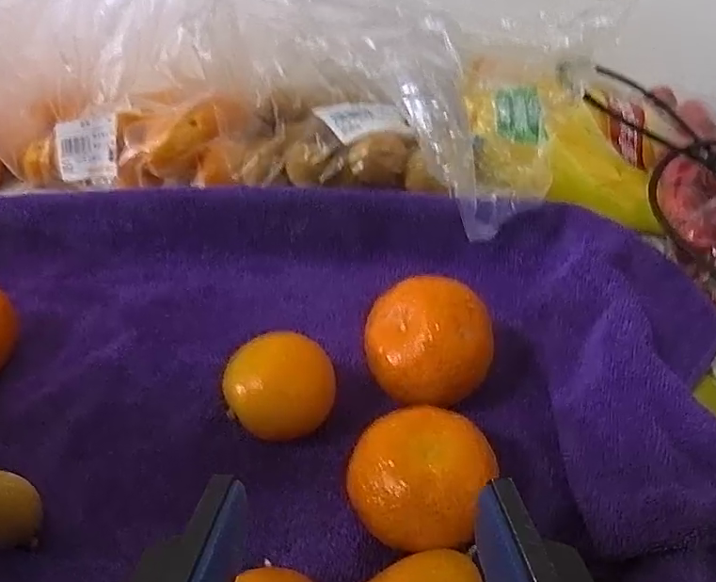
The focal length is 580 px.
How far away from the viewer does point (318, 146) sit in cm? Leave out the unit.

28.9

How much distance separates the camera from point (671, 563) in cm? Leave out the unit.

11.5

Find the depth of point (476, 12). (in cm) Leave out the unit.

22.4

